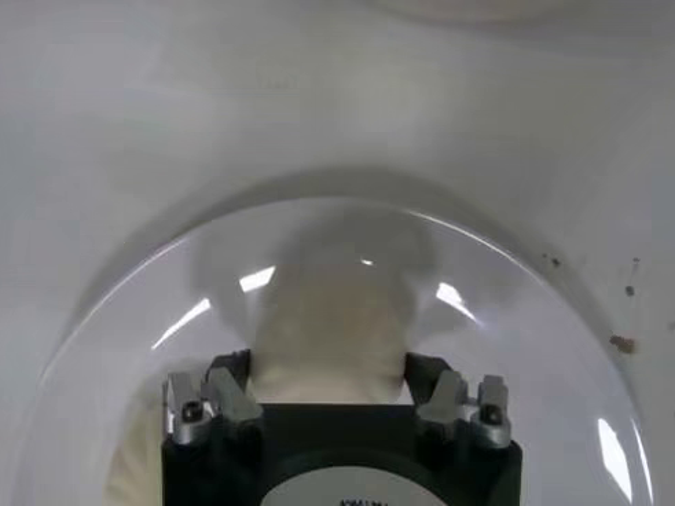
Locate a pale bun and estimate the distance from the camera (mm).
(327, 344), 240 mm
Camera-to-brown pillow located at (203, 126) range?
Brown pillow not found
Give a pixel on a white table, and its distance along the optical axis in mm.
(26, 125), 242 mm
